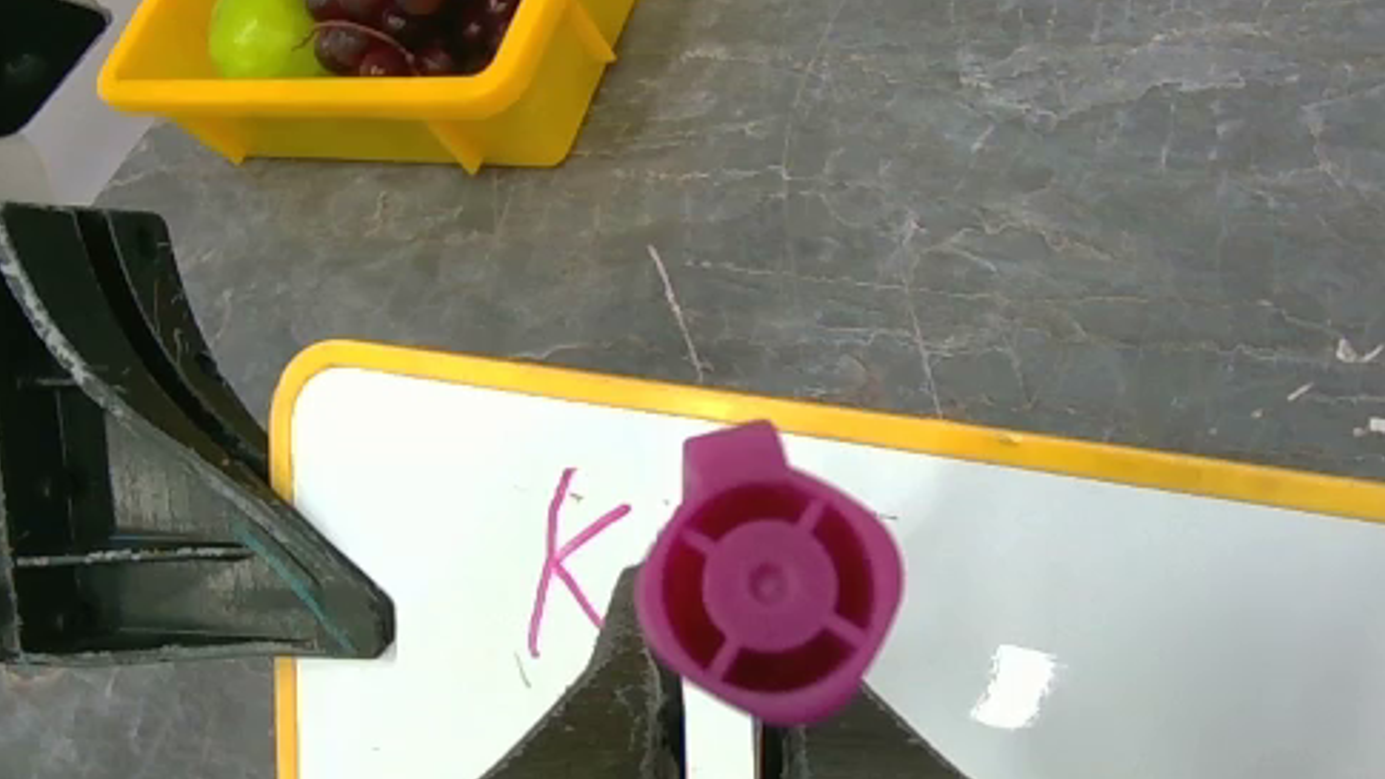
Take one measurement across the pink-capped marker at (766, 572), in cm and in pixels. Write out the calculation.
Physical size ≈ 1.6 cm
Edges: (673, 520), (882, 637)
Apparent size = sqrt((882 - 673)^2 + (637 - 520)^2) = 240 px
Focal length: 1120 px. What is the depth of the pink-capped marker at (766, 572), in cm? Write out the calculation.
Depth = focal length * physical size / apparent size = 1120 * 1.6 / 240 = 7.5 cm
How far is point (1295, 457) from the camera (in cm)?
30.8
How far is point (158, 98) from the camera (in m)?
0.486
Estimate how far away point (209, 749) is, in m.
0.407
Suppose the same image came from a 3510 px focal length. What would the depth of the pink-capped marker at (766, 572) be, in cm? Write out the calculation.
Depth = focal length * physical size / apparent size = 3510 * 1.6 / 240 = 23.4 cm
